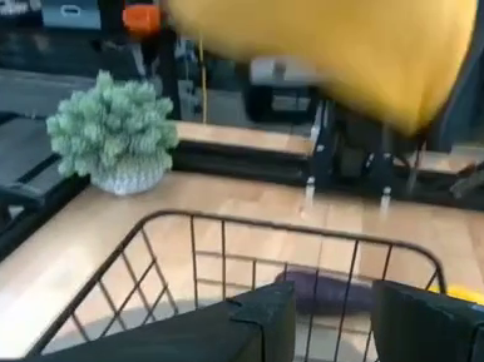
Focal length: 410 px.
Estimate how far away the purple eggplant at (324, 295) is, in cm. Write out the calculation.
True span ≈ 3.9 cm
Endpoints: (324, 276), (324, 315)
Span in the image = 315 - 276 = 39 px
Depth = focal length · true span / span in the image = 410 · 3.9 / 39 = 41.0 cm
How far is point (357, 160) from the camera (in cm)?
61.1
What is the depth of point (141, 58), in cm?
287.0
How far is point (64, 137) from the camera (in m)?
0.483
